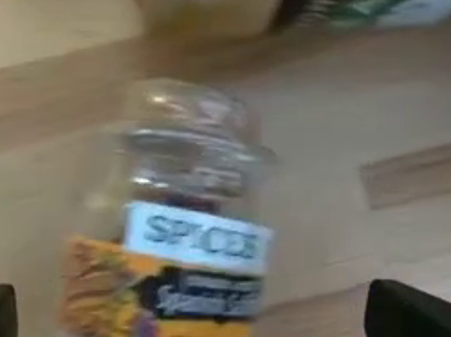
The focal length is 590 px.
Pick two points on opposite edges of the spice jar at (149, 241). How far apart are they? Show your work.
Actual size ~ 3.9 cm
Edges: (76, 228), (266, 262)
Apparent size = sqrt((266 - 76)**2 + (262 - 228)**2) = 193 px
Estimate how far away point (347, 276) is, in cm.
14.6
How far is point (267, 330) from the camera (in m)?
0.146
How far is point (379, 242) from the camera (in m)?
0.147
